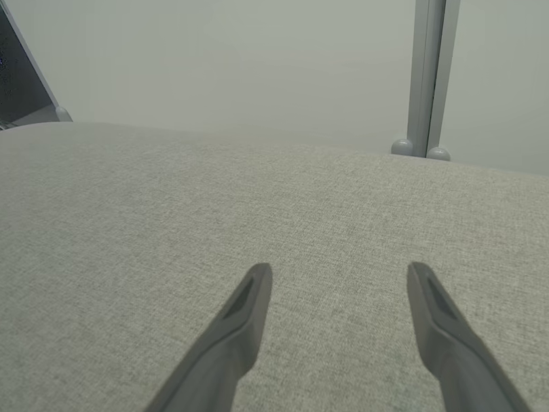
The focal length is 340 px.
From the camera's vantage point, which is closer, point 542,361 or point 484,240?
point 542,361

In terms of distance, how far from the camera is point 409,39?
0.51m

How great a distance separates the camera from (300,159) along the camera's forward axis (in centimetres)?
29.8

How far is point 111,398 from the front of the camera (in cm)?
13.1

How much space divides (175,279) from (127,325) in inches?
1.20

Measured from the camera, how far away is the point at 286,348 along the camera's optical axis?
13.3 centimetres

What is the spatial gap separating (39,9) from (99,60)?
17.8 cm

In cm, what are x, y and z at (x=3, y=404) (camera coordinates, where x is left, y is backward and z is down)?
(10.6, -13.9, 7.8)

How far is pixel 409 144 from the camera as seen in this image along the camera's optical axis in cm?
58.7

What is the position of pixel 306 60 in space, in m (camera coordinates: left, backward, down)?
(-0.058, -0.614, -0.253)

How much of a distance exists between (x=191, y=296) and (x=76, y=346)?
0.05 metres

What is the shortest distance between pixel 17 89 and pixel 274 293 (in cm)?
242.9

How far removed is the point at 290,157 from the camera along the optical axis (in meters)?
0.30

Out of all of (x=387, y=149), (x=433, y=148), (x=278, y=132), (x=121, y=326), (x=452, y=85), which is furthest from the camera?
(x=278, y=132)

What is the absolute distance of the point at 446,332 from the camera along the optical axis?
70 millimetres

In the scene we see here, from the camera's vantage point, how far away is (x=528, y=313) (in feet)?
0.41

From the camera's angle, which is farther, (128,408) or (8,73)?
(8,73)
